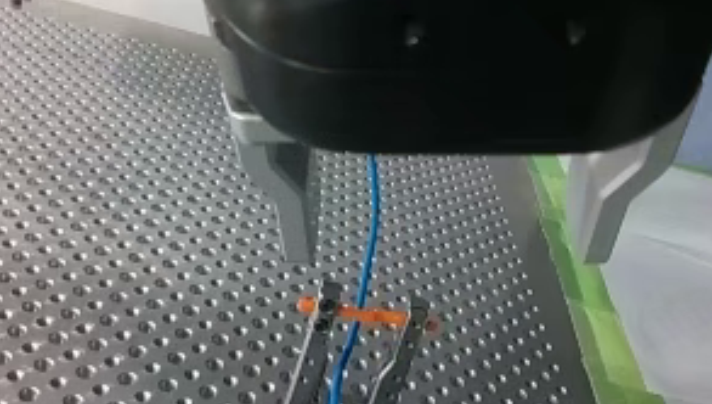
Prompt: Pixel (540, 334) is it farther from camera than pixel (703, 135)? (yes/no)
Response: No.

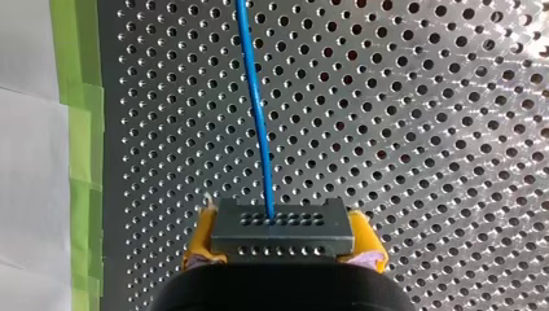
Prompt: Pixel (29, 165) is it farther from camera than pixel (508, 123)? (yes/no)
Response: Yes.

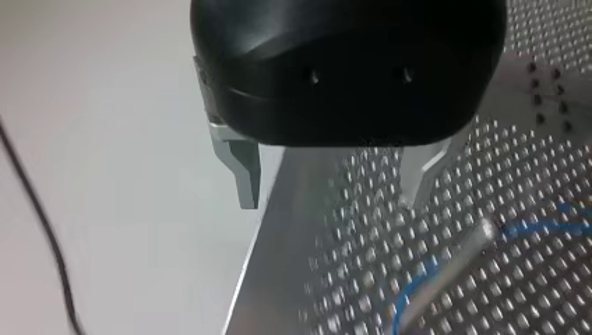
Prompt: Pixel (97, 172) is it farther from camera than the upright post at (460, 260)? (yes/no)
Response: Yes.

